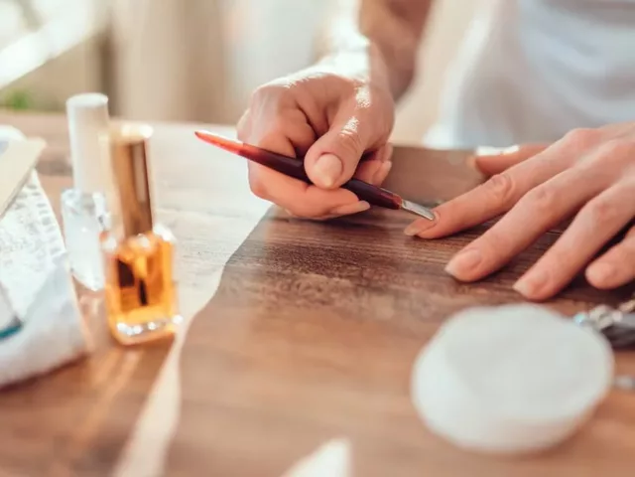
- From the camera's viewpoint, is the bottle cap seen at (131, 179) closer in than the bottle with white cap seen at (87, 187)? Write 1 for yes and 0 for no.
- 1
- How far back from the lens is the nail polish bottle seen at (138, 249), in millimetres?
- 399 millimetres
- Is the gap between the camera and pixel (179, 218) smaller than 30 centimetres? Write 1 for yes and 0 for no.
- 0
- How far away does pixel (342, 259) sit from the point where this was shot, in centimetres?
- 44.5 centimetres
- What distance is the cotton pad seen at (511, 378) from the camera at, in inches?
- 14.0 inches
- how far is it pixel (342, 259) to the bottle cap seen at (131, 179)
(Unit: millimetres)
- 99 millimetres
